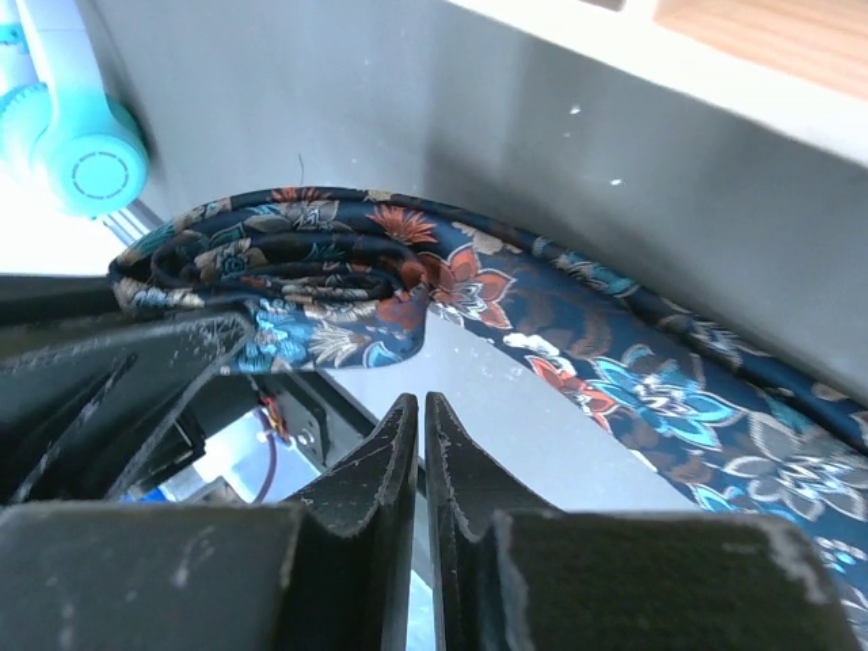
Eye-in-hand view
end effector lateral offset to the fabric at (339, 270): left 26mm
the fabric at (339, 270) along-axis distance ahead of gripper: 42mm
